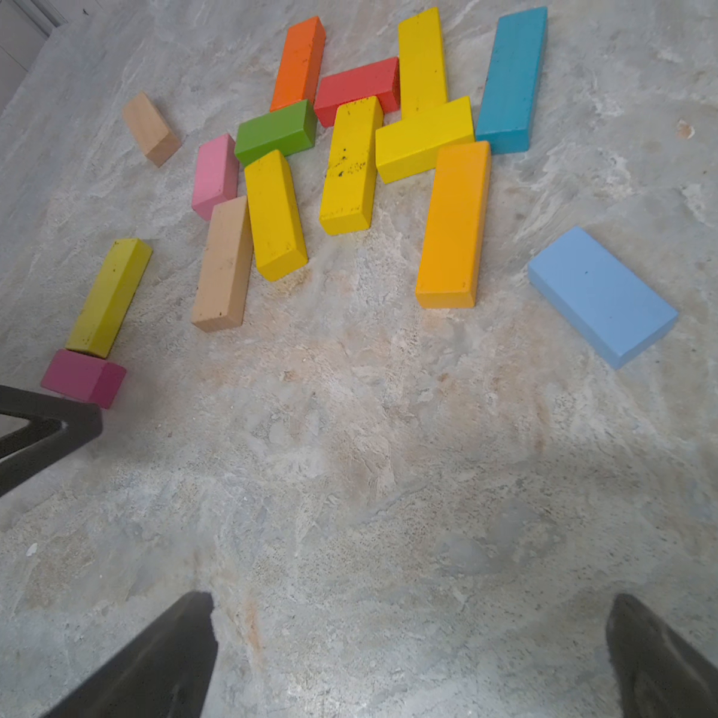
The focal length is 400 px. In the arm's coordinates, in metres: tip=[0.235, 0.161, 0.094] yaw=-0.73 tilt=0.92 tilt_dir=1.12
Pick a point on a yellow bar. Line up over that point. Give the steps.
Yellow bar: at (444, 288)
Going straight down, the gripper lands at: (477, 591)
Error right in the picture ≈ -0.005 m
Error up in the picture ≈ 0.130 m
Picture right, in the arm's axes = (cos(yaw), sin(yaw)) = (cos(-0.73), sin(-0.73)) = (0.745, -0.667)
Picture up, in the arm's axes = (-sin(yaw), cos(yaw)) = (0.667, 0.745)
Move = error right × picture right + error up × picture up = -0.005 × (0.745, -0.667) + 0.130 × (0.667, 0.745) = (0.083, 0.100) m
New position = tip + move = (0.235, 0.161) + (0.083, 0.100) = (0.318, 0.261) m
Length of the move = √(0.083² + 0.100²) = 0.130 m
Already lined up (within 0.02 m)? 0.130 ≥ 0.02, so no
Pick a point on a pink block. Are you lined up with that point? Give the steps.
Pink block: at (217, 166)
Going straight down, the gripper lands at: (477, 591)
Error right in the picture ≈ -0.178 m
Error up in the picture ≈ 0.271 m
Picture right, in the arm's axes = (cos(yaw), sin(yaw)) = (cos(-0.73), sin(-0.73)) = (0.745, -0.667)
Picture up, in the arm's axes = (-sin(yaw), cos(yaw)) = (0.667, 0.745)
Move = error right × picture right + error up × picture up = -0.178 × (0.745, -0.667) + 0.271 × (0.667, 0.745) = (0.048, 0.321) m
New position = tip + move = (0.235, 0.161) + (0.048, 0.321) = (0.283, 0.482) m
Length of the move = √(0.048² + 0.321²) = 0.325 m
Lined up (within 0.02 m)? 0.325 ≥ 0.02, so no
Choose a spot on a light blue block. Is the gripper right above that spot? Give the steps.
Light blue block: at (604, 300)
Going straight down, the gripper lands at: (477, 591)
Error right in the picture ≈ 0.067 m
Error up in the picture ≈ 0.108 m
Picture right, in the arm's axes = (cos(yaw), sin(yaw)) = (cos(-0.73), sin(-0.73)) = (0.745, -0.667)
Picture up, in the arm's axes = (-sin(yaw), cos(yaw)) = (0.667, 0.745)
Move = error right × picture right + error up × picture up = 0.067 × (0.745, -0.667) + 0.108 × (0.667, 0.745) = (0.122, 0.036) m
New position = tip + move = (0.235, 0.161) + (0.122, 0.036) = (0.357, 0.197) m
Length of the move = √(0.122² + 0.036²) = 0.127 m
Lined up (within 0.02 m)? 0.127 ≥ 0.02, so no
